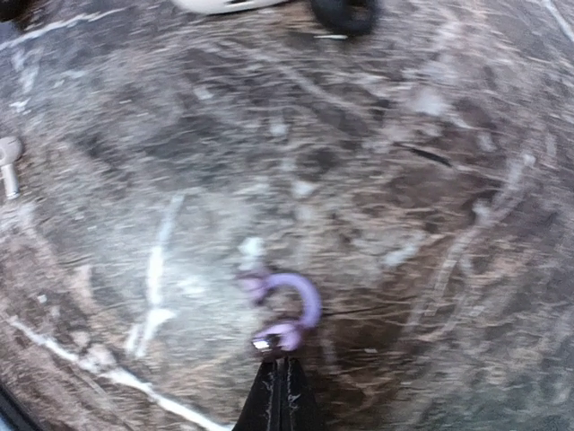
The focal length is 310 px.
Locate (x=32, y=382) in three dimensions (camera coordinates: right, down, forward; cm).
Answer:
(-14.7, 9.9, 12.4)

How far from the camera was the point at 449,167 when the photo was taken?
0.288 ft

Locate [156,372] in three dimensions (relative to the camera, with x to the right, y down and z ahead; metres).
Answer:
(-0.049, 0.063, 0.107)

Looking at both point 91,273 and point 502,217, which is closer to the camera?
point 502,217

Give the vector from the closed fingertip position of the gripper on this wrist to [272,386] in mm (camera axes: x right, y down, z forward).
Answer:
(-2, -5, -17)

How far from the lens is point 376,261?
0.09 m

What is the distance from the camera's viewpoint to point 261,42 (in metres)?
0.10

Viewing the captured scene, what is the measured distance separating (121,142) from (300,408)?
4.32 inches

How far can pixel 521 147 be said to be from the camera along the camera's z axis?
83mm

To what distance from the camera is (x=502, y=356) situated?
0.08m

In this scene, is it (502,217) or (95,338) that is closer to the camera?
(502,217)

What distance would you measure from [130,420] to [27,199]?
0.390ft

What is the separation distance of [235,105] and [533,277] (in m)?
0.12

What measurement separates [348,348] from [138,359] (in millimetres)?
83

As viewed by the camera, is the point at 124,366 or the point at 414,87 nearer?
the point at 414,87

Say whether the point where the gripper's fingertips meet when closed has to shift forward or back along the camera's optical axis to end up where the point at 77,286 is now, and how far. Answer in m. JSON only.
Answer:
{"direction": "forward", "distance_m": 0.019}

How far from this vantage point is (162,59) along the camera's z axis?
0.343ft

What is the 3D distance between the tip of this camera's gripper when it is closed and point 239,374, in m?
0.02

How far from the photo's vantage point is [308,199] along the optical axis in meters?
0.10

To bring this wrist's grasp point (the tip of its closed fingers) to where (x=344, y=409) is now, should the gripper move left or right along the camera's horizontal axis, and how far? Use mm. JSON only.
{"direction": "right", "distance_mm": 24}

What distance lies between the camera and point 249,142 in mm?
99

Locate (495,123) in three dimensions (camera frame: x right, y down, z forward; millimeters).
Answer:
(75, -32, 84)

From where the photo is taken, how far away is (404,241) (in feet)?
0.30

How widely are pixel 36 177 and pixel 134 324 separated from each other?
8.8 centimetres
